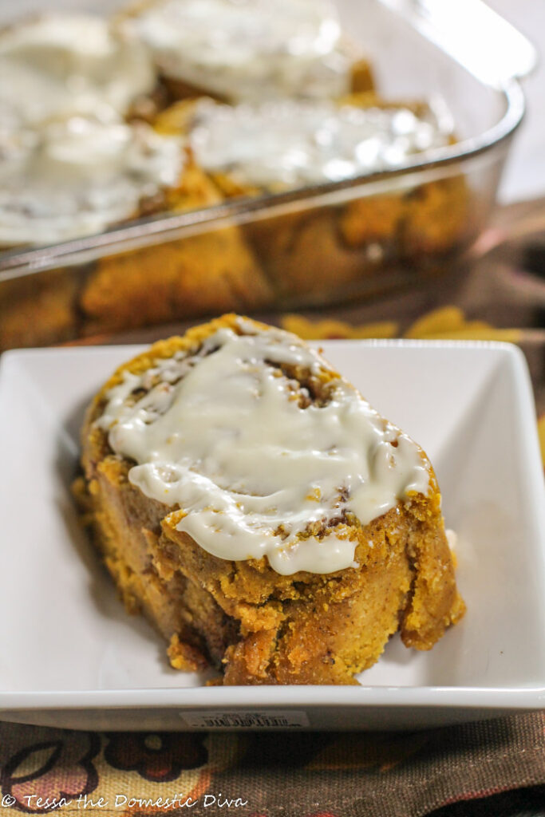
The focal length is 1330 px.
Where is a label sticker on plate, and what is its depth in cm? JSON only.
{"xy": [245, 719], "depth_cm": 31.3}
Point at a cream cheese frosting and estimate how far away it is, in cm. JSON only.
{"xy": [261, 451], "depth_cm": 33.5}
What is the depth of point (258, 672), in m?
0.318
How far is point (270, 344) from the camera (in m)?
0.372
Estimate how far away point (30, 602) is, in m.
0.347
